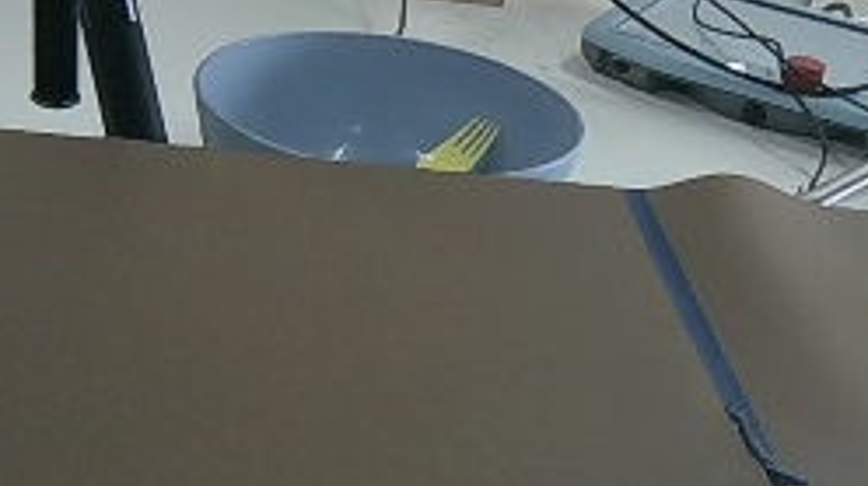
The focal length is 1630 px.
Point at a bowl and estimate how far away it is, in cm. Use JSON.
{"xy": [285, 96], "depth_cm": 85.7}
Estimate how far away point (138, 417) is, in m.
0.517
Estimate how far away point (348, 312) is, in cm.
59.9
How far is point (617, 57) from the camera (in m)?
1.183
